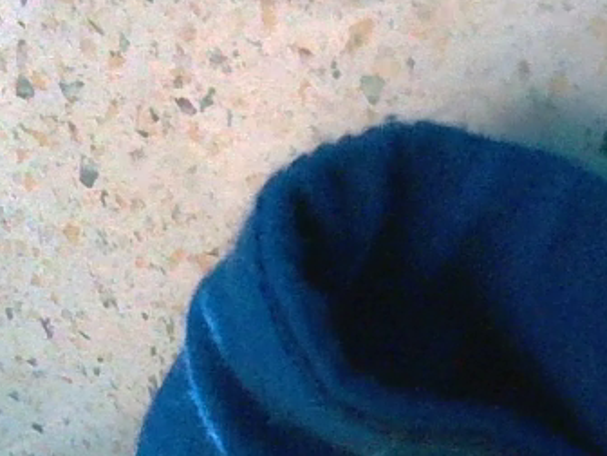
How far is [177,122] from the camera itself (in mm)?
99

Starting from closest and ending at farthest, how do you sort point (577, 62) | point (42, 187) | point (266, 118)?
point (577, 62) < point (266, 118) < point (42, 187)

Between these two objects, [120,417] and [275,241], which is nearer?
[275,241]

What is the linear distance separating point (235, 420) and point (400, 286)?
2.5 cm

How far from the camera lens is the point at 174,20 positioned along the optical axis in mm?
96

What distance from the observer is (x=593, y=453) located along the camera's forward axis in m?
0.07

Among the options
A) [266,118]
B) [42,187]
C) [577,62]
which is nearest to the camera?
[577,62]

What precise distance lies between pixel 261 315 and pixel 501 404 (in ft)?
0.09

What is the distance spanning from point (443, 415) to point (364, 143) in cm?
3.1

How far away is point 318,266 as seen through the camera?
3.16 inches

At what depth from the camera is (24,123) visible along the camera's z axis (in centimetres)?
11.7

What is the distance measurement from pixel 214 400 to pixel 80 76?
0.05 m

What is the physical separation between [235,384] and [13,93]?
0.06 meters

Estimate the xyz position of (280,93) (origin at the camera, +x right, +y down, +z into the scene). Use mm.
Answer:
(-3, -17, 89)

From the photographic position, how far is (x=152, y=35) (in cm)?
9.8

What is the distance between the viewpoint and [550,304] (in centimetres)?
7.1

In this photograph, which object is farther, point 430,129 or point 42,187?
point 42,187

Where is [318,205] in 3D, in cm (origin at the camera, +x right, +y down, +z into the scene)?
(0.2, -0.2, 8.1)

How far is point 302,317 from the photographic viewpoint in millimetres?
77

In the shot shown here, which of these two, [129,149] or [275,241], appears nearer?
[275,241]

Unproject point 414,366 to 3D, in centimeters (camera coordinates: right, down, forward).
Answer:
(1.3, 1.6, 7.9)

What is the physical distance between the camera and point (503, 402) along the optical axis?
2.97 inches

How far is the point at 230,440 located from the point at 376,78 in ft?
0.15
